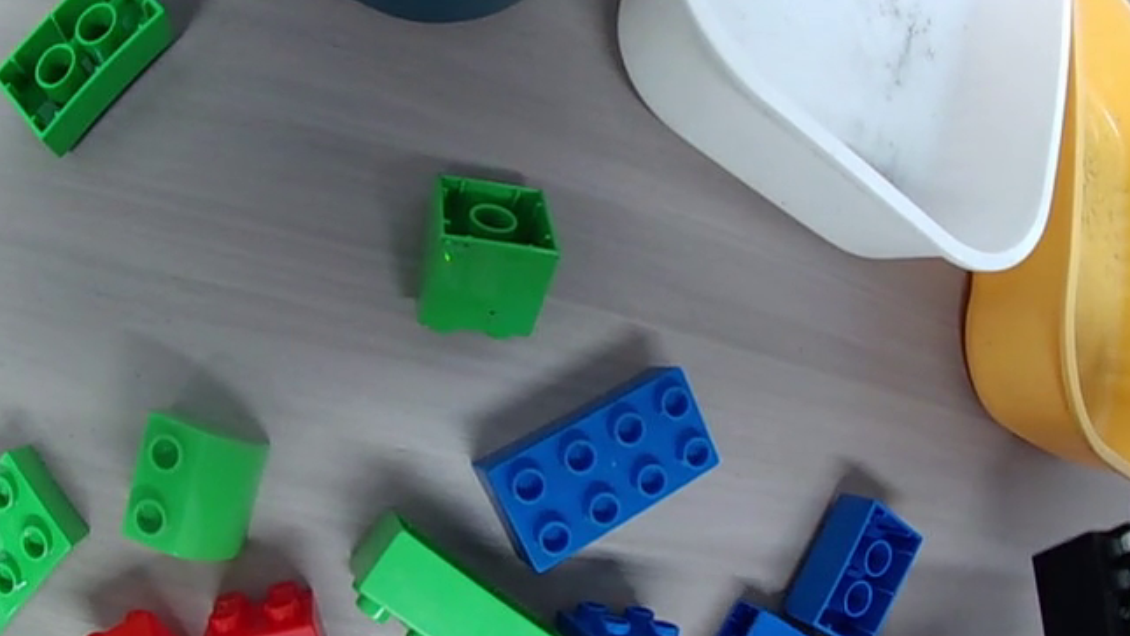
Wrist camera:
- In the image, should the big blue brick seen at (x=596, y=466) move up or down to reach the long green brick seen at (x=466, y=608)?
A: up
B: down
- B
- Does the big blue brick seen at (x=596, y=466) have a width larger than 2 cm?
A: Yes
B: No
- A
